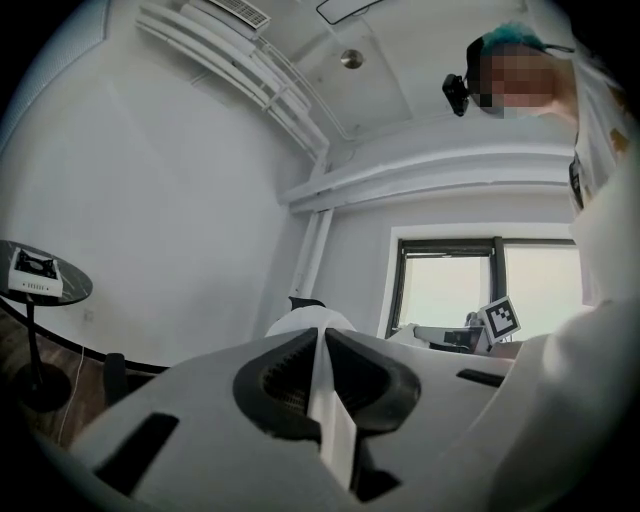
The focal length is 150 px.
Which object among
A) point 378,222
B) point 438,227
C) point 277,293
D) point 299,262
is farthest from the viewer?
point 277,293

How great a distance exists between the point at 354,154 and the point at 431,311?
1950 millimetres

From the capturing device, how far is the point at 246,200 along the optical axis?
1421 mm

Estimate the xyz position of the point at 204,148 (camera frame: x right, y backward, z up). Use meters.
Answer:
(-1.083, -1.037, 1.002)

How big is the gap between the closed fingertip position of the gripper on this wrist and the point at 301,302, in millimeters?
918

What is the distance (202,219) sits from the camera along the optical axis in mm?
1113

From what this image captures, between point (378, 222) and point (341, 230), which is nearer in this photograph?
point (378, 222)

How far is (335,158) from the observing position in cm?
187.6

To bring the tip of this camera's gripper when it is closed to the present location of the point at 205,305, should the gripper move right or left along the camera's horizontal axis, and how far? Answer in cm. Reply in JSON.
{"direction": "left", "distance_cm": 102.8}

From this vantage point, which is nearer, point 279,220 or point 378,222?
point 378,222

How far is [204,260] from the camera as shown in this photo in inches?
44.76

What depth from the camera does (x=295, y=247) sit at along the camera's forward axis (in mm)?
1927

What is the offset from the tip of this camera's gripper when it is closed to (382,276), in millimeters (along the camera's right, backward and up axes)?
(512, -1081, -127)

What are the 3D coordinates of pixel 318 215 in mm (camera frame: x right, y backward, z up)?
(-14, -1664, 442)

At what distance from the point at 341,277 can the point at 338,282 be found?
0.056 metres

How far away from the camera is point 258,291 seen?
154.0 cm

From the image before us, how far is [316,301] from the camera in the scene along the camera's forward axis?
1113mm

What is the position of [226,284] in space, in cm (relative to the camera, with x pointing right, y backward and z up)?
(-88.1, -128.4, -28.2)

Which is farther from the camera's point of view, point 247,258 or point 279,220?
point 279,220

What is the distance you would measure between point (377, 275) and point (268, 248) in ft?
3.814

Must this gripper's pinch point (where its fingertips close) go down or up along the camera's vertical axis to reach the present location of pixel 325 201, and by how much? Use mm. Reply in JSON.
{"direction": "up", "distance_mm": 597}

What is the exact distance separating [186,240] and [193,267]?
0.236 meters

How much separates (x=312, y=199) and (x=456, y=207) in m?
1.400

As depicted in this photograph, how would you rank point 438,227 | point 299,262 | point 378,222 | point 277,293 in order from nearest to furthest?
point 438,227, point 378,222, point 299,262, point 277,293

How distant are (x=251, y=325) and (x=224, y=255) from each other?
0.790m

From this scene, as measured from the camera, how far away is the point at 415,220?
46.25 inches

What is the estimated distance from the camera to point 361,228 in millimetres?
1489
